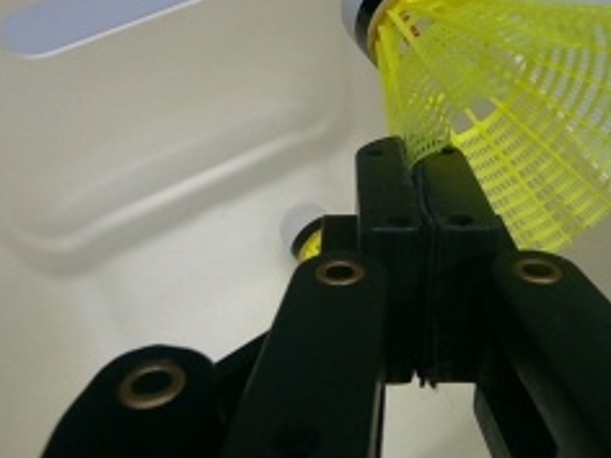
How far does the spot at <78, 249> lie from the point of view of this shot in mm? It's roughly 284 millimeters from the lens.
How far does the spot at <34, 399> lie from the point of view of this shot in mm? It's roughly 265 millimeters from the lens.
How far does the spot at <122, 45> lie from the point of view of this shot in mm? It's roughly 234 millimeters from the lens.
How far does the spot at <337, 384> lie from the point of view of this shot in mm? It's roughly 59 millimeters from the lens.
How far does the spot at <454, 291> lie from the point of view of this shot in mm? It's roughly 85 millimeters from the lens.
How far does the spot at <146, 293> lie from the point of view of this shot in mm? It's roughly 279 millimeters from the lens.
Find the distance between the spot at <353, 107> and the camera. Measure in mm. It's roughly 302 millimeters from the lens.
